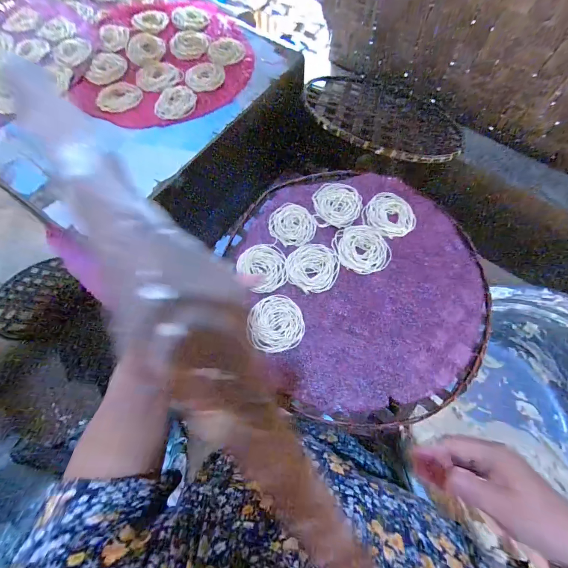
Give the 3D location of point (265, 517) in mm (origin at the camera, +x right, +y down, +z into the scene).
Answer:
(-14, 176, 222)

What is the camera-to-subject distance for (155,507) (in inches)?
9.10

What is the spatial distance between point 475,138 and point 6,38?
967 mm

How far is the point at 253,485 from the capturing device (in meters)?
0.244

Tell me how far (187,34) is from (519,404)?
0.953m

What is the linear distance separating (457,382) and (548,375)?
33.9 centimetres

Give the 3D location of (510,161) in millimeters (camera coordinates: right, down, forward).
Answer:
(497, -269, 643)

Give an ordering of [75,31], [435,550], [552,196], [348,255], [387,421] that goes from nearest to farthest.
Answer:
[435,550], [387,421], [348,255], [75,31], [552,196]

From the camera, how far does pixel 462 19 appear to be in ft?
1.795

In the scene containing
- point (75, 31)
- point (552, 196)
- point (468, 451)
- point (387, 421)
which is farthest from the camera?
point (552, 196)

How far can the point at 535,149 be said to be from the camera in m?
0.616

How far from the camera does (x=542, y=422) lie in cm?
53.7

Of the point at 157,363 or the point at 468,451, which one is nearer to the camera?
the point at 157,363

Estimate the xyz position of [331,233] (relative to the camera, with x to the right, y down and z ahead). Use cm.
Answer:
(7.3, -7.7, 45.0)

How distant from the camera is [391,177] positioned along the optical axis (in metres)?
0.485

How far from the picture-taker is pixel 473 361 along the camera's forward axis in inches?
14.97

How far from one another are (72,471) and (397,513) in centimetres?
31.5

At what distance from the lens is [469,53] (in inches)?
22.29

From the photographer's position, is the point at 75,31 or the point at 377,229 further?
the point at 75,31

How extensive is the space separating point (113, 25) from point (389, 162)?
596 millimetres

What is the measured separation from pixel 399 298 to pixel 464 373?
0.122 m

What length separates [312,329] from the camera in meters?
0.397

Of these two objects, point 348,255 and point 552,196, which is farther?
point 552,196
